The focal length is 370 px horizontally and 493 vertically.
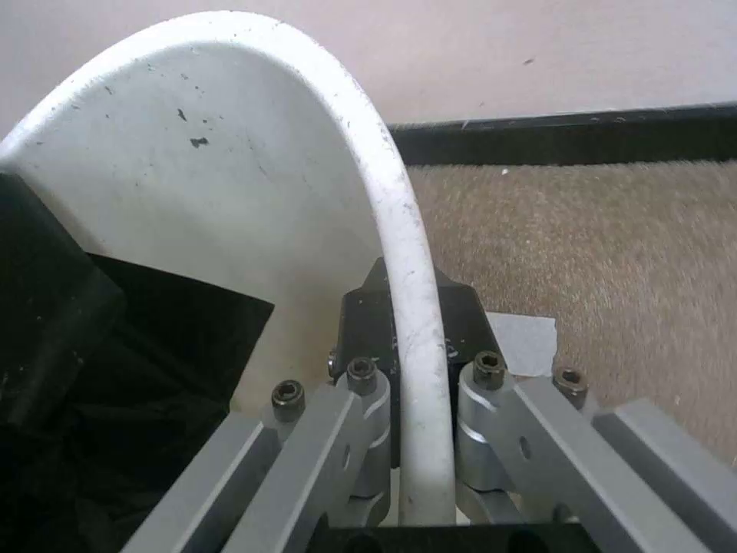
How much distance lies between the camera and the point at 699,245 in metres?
0.391

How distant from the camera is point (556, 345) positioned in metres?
0.400

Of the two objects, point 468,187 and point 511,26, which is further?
point 468,187

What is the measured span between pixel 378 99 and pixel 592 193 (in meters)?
0.268

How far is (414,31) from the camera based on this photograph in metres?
0.377

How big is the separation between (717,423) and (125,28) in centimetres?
70.1

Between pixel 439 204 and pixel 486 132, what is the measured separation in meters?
0.090

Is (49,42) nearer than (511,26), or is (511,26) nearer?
(511,26)

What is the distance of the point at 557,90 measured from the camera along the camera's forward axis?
0.388m

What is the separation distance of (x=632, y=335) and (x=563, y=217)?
4.84 inches

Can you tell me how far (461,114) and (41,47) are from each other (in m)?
0.566

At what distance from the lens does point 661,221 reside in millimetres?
409

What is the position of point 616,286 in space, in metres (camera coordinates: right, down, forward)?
(0.267, 0.007, 0.403)

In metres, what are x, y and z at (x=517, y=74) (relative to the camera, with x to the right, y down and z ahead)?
(0.153, -0.159, 0.386)

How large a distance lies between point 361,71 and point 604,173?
30.3 cm

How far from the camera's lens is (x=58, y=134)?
0.180 m

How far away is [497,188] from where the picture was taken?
48.0 centimetres

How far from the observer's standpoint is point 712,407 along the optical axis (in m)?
0.341

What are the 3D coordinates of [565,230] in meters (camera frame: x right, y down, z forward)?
(0.230, -0.042, 0.439)

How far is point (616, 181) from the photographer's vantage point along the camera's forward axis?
0.437m
